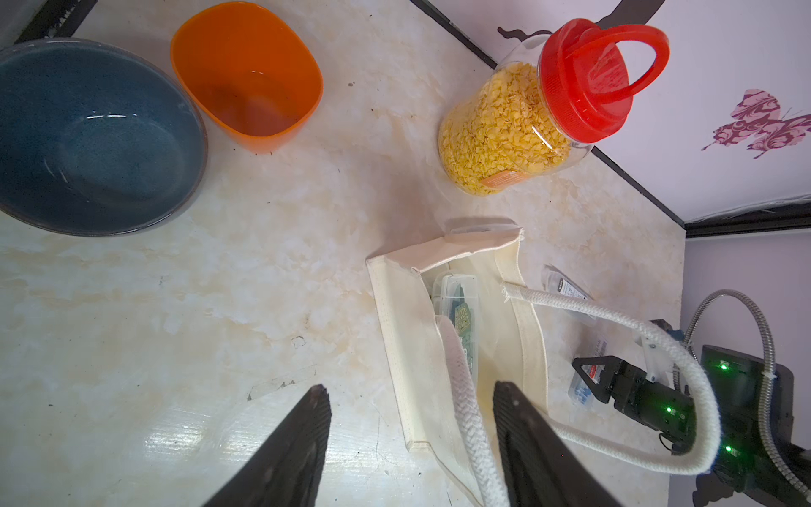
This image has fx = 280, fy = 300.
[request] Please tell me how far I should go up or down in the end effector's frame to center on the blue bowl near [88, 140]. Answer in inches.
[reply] 2.0 in up
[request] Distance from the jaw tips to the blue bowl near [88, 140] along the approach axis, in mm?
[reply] About 202 mm
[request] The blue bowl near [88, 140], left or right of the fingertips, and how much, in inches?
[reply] 11.3 in left
